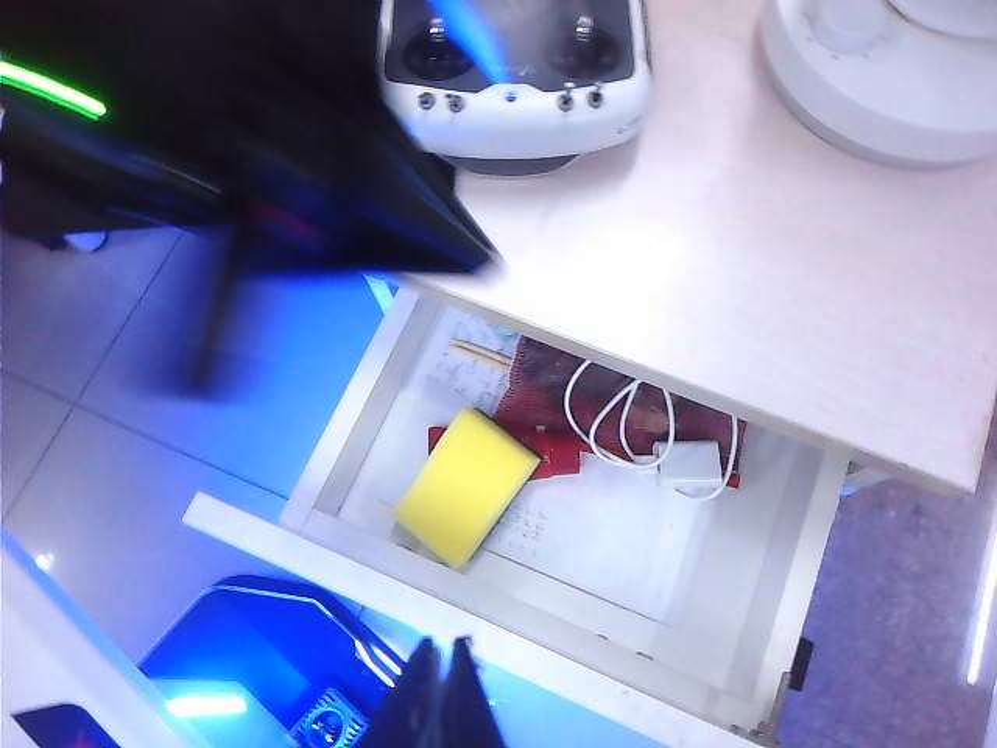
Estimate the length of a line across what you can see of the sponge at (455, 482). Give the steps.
Real size ≈ 7.0 cm
Endpoints: (426, 461), (500, 515)
Size in pixels = √((500 - 426)² + (515 - 461)²) = 92 px
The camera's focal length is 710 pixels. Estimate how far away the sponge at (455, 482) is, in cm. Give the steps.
Distance = focal length · real size / size in pixels = 710 · 7.0 / 92 = 54.0 cm
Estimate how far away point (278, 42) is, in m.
0.17
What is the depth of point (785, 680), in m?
0.46
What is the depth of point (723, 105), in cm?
48.7
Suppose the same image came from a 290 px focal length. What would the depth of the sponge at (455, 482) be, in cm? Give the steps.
Distance = focal length · real size / size in pixels = 290 · 7.0 / 92 = 22.1 cm
